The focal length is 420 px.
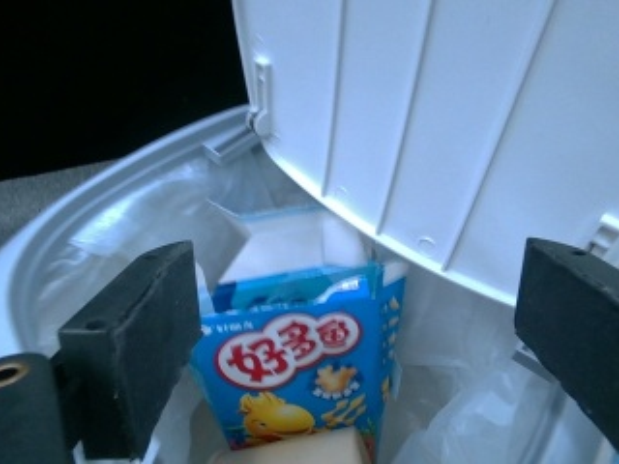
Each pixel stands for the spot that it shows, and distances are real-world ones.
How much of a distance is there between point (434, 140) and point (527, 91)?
3.4 centimetres

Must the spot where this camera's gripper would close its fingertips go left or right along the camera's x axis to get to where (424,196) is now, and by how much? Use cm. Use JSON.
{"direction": "right", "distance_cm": 3.2}

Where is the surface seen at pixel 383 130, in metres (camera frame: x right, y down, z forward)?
(0.028, -0.038, 0.156)

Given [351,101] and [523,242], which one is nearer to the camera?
[523,242]

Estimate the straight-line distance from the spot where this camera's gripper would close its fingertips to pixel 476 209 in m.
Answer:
0.06

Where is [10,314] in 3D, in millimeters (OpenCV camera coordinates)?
(-90, 25, 128)

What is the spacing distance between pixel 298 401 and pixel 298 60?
6.61 inches

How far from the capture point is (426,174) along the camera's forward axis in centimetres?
15.2

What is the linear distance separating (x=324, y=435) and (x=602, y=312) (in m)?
0.19

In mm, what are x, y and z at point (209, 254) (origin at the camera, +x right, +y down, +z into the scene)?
(-50, 11, 212)

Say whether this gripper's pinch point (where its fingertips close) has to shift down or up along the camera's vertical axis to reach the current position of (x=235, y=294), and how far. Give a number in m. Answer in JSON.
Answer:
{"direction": "down", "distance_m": 0.025}

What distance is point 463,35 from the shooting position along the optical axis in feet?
0.39

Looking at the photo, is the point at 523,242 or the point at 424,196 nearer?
the point at 523,242

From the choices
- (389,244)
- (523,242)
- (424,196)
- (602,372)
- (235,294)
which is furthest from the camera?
(235,294)

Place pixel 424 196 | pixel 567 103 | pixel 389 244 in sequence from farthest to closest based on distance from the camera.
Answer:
pixel 389 244 → pixel 424 196 → pixel 567 103

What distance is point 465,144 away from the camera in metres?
0.14

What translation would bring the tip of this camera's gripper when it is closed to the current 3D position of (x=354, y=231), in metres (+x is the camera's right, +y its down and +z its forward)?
(0.010, -0.007, 0.086)

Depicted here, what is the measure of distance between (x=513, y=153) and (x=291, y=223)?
11.3 centimetres

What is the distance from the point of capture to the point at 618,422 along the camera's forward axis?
0.227 ft

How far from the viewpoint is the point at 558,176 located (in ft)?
0.39

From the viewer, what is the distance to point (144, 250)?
0.613 ft

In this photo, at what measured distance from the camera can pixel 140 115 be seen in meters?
0.97

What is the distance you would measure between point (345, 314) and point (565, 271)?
0.438ft

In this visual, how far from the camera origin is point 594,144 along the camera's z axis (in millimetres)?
109

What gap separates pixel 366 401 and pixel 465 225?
0.13m

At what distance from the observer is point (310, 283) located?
211mm

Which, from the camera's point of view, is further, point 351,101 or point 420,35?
point 351,101
